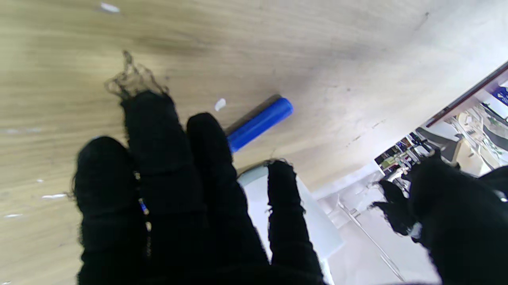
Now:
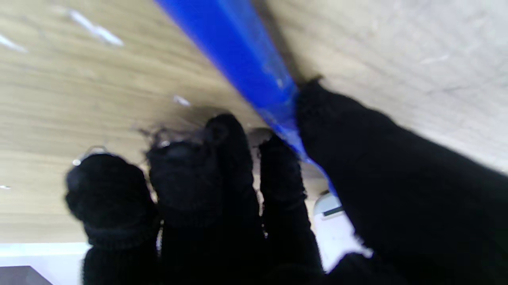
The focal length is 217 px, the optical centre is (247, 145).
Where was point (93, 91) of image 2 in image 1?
[65, 210]
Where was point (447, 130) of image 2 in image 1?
[258, 144]
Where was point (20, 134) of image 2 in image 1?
[27, 243]
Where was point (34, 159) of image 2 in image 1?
[35, 253]
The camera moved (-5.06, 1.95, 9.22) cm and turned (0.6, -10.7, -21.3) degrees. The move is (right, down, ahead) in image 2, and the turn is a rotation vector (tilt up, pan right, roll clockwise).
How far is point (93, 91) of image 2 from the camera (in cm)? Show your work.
Same point in image 1: (65, 210)
Lens distortion: small
Corrected for the turn = (65, 210) rotated by (-0.6, 10.7, 21.3) degrees = (115, 149)
Disparity in y = 149 - 91 = 58 px
Pixels from centre = 149 - 145 = 4 px
Depth = (focal length · move down - pixels from centre · move ahead) / disparity = (217 · 1.95 - 4 · 9.22) / 58 = (423.15 - 36.88) / 58 = 386.27 / 58 = 6.7 cm
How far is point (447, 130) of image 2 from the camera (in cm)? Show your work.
Same point in image 1: (258, 144)
Lens distortion: small
Corrected for the turn = (258, 144) rotated by (-0.6, 10.7, 21.3) degrees = (298, 158)
Disparity in x = 298 - 447 = -149 px
Pixels from centre = 298 - 247 = 51 px
Depth = (focal length · move right - pixels from centre · move ahead) / disparity = (217 · (-5.06) - 51 · 9.22) / (-149) = (-1098.02 - 470.22) / (-149) = -1568.24 / (-149) = 10.5 cm
